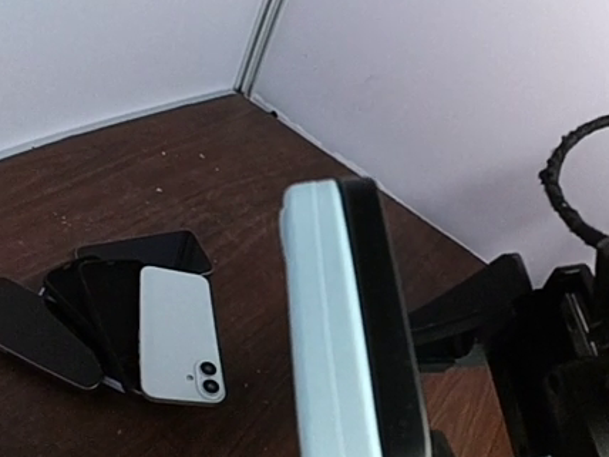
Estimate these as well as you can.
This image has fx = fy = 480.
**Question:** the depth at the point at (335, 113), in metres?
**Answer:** 0.874 metres

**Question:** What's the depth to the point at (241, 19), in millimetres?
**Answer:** 817 millimetres

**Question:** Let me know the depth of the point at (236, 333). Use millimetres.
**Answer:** 485 millimetres

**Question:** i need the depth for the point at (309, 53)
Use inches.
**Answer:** 33.9 inches

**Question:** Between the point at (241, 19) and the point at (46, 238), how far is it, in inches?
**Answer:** 21.3 inches

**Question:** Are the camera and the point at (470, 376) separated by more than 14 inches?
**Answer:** yes

